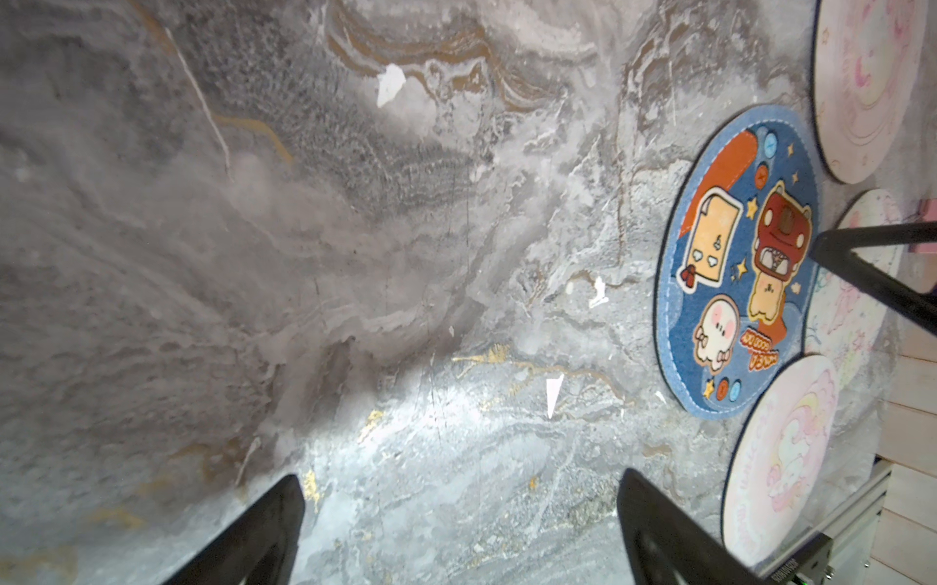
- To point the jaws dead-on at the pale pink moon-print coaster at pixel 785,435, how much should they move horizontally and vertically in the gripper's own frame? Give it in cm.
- right by 26.6 cm, then down by 12.9 cm
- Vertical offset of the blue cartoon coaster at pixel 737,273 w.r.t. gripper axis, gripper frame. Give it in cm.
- up by 1.0 cm
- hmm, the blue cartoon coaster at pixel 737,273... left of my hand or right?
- right
